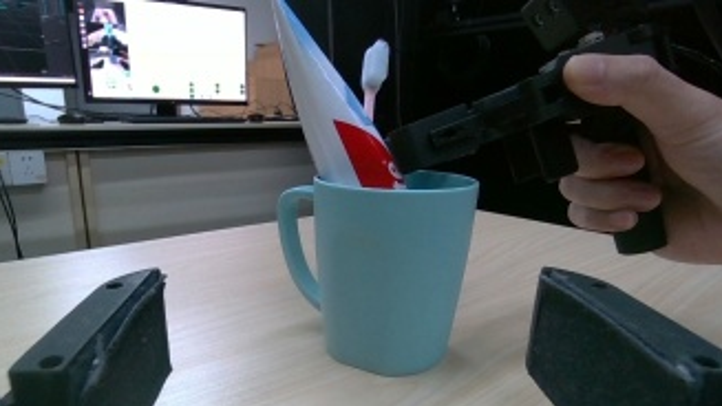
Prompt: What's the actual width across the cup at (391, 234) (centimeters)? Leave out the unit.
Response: 10

